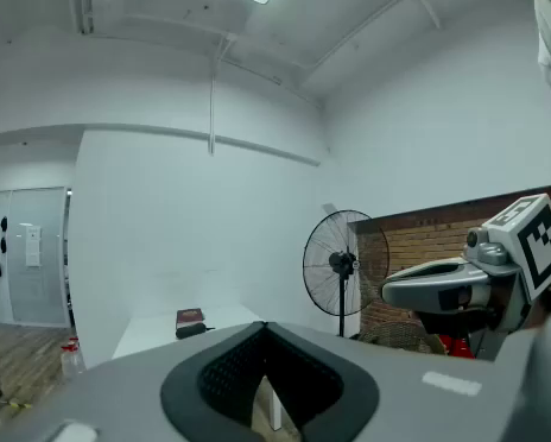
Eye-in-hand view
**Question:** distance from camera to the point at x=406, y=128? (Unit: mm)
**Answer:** ~1427 millimetres

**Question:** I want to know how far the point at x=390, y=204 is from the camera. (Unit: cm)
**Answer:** ~155.4 centimetres

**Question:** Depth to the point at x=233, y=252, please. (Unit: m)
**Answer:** ~1.321 metres

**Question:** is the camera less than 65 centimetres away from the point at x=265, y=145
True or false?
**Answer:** False

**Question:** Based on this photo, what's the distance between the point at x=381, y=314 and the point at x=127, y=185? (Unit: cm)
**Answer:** ~254.3 centimetres

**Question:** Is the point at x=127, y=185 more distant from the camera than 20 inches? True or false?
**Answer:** True

